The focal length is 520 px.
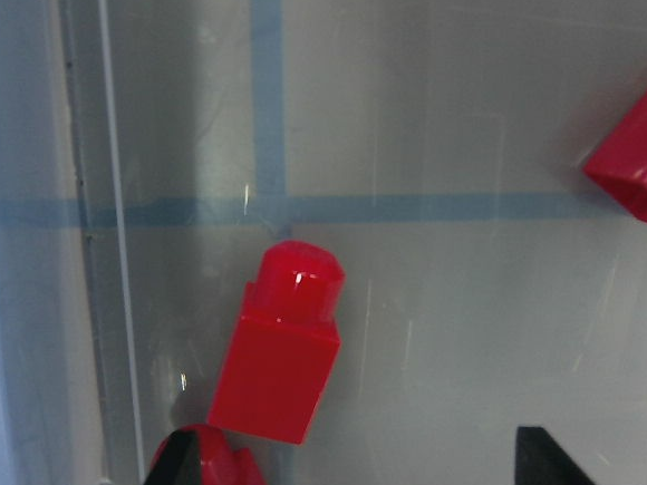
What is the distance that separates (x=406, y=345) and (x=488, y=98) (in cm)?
9.3

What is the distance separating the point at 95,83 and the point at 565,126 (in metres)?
0.156

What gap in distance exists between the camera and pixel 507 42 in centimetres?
17.1

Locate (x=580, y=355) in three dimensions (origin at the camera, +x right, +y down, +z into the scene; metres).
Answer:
(0.101, 0.044, 0.205)

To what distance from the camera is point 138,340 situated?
184 mm

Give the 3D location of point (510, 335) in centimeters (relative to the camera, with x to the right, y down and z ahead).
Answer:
(7.2, 3.6, 19.9)

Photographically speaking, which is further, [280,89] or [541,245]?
[541,245]

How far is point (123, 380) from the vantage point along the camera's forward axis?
187mm

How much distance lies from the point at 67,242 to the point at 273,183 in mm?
71

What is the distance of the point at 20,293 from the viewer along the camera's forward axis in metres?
0.157

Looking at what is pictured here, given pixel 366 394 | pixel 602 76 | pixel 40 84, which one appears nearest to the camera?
pixel 40 84

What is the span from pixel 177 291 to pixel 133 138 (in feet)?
0.176

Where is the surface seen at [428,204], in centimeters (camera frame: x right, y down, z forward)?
(3.7, -1.3, 18.3)

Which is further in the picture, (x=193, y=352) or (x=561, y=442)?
(x=561, y=442)

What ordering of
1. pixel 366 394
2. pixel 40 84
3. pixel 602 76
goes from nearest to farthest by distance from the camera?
1. pixel 40 84
2. pixel 602 76
3. pixel 366 394

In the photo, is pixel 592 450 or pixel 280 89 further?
pixel 592 450

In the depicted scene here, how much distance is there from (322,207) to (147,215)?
0.059 m

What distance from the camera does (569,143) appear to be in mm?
182

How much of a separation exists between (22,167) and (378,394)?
14.5 cm

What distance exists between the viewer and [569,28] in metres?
0.172

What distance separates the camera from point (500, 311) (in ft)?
0.644

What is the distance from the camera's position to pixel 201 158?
171mm

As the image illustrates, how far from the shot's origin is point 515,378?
0.671ft
